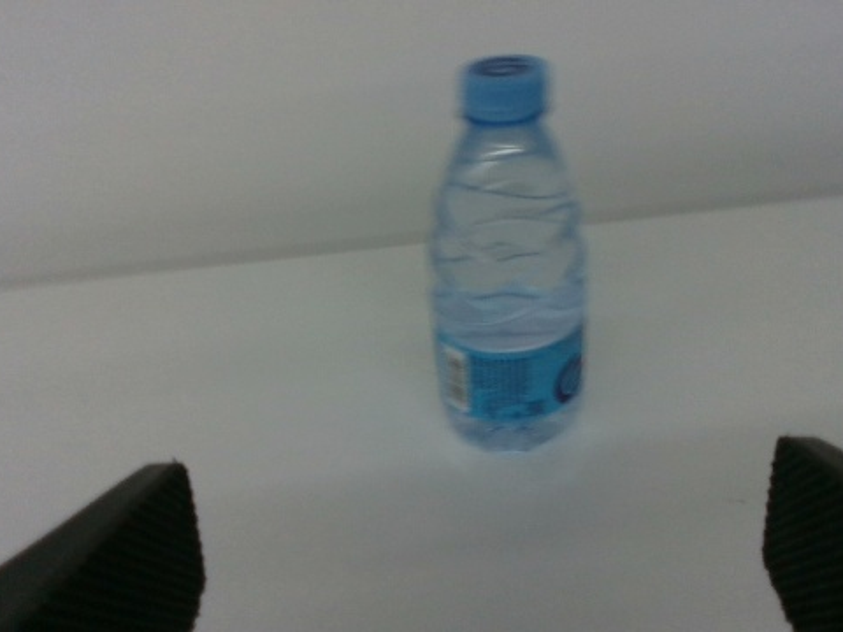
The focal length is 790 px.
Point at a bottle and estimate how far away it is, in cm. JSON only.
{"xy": [534, 339], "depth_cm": 30.3}
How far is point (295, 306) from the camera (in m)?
0.49
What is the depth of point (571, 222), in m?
0.30
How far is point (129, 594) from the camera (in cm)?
9.9
